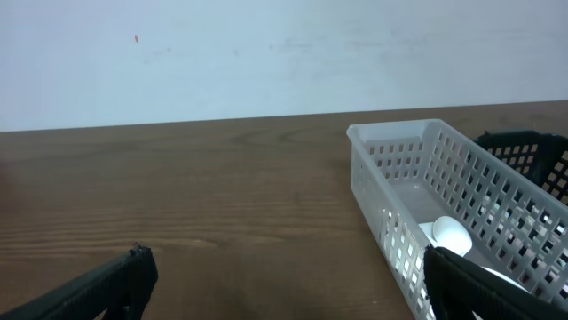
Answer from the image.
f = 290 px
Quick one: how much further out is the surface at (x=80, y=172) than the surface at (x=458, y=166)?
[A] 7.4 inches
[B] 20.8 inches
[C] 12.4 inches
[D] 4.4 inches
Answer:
[D]
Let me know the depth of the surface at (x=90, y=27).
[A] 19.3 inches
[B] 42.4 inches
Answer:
[A]
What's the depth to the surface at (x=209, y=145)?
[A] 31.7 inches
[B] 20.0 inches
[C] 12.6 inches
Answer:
[B]
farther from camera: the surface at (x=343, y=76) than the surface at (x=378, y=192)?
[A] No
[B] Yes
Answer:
[B]
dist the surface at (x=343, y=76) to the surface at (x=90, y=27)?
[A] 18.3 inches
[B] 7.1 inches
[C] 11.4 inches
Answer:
[A]
